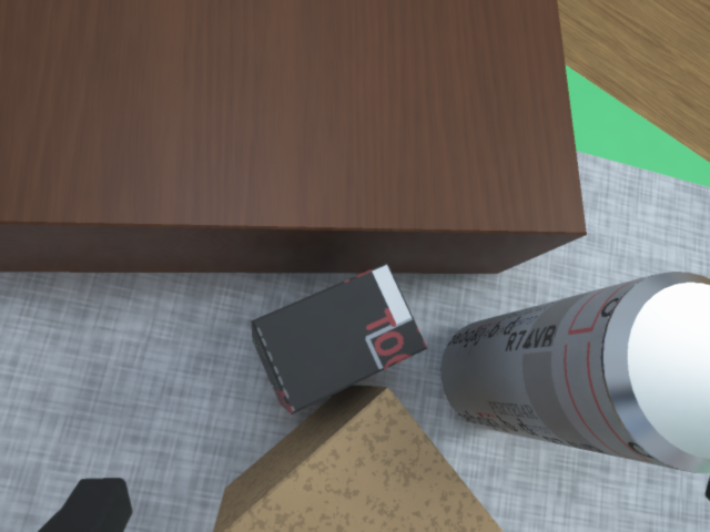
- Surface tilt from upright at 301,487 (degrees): 90
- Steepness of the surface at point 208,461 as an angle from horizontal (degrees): 0
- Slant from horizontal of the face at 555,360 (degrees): 90
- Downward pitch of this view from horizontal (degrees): 74
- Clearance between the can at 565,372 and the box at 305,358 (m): 0.033
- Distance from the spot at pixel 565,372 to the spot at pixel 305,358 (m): 0.078
